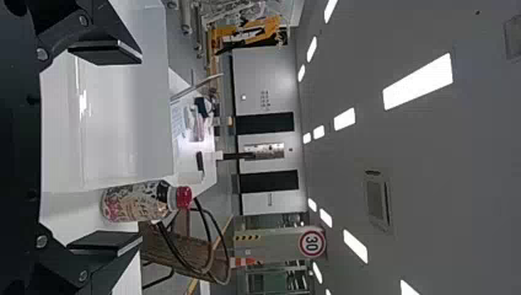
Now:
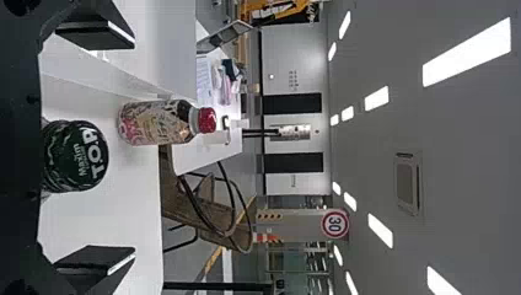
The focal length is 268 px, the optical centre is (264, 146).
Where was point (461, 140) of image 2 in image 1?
[420, 159]
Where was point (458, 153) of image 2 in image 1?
[419, 170]
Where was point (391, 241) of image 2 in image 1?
[366, 256]
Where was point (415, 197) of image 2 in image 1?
[385, 212]
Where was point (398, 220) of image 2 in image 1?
[371, 236]
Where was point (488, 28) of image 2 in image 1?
[434, 61]
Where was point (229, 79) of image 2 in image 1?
[201, 116]
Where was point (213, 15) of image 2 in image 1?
[184, 43]
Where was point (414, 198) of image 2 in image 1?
[384, 214]
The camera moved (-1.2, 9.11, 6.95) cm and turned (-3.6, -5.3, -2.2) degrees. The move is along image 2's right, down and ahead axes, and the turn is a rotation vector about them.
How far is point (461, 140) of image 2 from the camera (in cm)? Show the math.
Match in image 1: (420, 159)
Lens distortion: small
Corrected for the turn = (420, 159) rotated by (3.6, 5.3, 2.2) degrees = (455, 149)
Disparity in y = 149 - 140 = 9 px, too small to triangulate
Estimated depth ≈ 251.1 cm
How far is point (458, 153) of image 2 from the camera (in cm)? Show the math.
Match in image 1: (419, 170)
Lens distortion: small
Corrected for the turn = (419, 170) rotated by (3.6, 5.3, 2.2) degrees = (452, 161)
Disparity in y = 161 - 153 = 8 px, too small to triangulate
Estimated depth ≈ 255.7 cm
